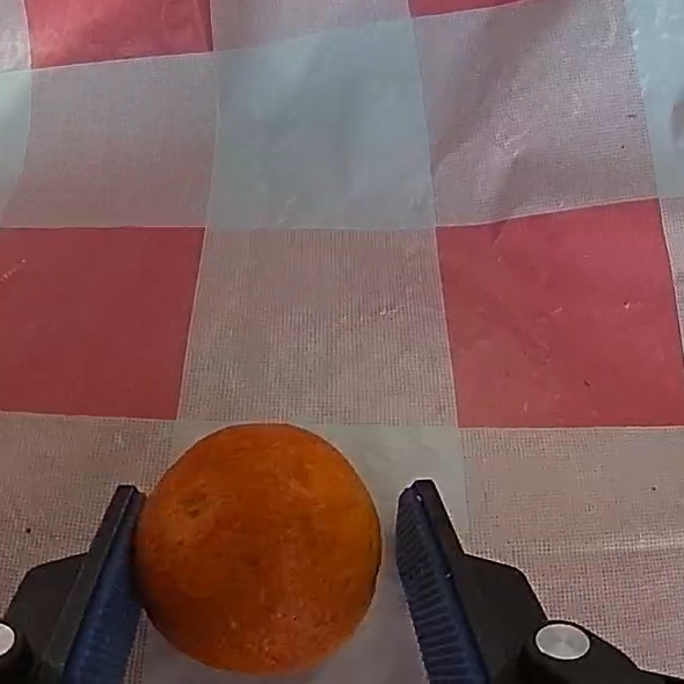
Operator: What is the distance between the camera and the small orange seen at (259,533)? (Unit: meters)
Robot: 0.096 meters.
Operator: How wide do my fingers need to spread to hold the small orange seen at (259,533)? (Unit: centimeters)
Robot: 3.6 centimeters.
